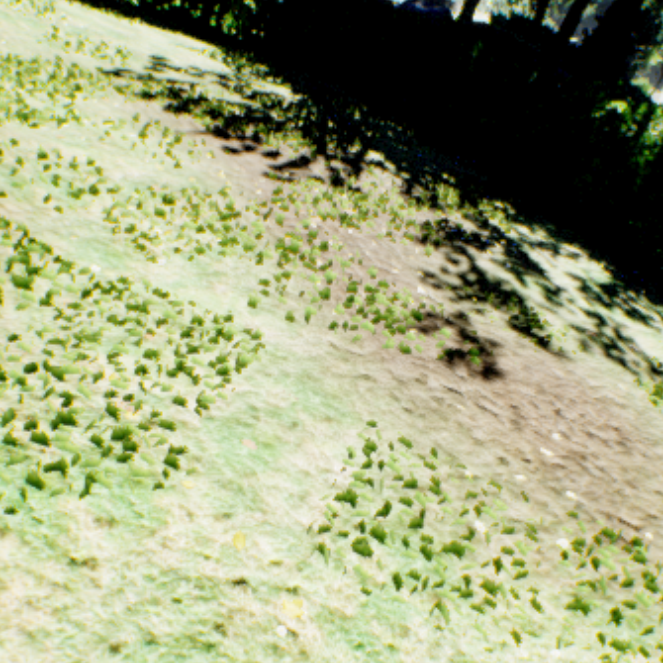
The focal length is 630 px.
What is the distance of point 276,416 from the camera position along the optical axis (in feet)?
14.0

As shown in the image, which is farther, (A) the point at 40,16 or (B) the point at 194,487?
(A) the point at 40,16

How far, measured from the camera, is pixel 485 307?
735 centimetres

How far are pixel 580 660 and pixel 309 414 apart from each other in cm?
226

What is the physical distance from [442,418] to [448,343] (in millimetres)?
1389

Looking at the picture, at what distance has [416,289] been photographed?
715cm

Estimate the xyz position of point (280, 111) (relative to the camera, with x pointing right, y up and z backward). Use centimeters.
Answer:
(-95, 407, -1245)

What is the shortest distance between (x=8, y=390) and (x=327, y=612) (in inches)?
85.9

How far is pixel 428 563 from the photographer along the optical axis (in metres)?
3.56

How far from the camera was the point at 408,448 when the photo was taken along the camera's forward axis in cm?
439

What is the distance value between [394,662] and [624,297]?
7.91 m

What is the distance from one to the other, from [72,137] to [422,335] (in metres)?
4.86

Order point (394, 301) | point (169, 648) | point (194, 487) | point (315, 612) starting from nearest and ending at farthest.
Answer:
1. point (169, 648)
2. point (315, 612)
3. point (194, 487)
4. point (394, 301)

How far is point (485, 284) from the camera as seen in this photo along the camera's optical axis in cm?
799

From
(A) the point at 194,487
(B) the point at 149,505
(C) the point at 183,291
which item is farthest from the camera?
(C) the point at 183,291

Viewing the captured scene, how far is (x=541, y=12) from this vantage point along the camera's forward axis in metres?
43.6

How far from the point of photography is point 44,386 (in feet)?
12.3

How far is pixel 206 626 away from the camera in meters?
2.76

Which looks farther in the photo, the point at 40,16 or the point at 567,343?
the point at 40,16

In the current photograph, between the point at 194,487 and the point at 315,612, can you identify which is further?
the point at 194,487

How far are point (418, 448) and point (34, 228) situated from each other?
3713 millimetres

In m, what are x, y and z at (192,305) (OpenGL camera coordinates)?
(-1.13, 0.19, -5.27)

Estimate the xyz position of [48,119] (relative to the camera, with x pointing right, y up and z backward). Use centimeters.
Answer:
(-328, 241, -774)
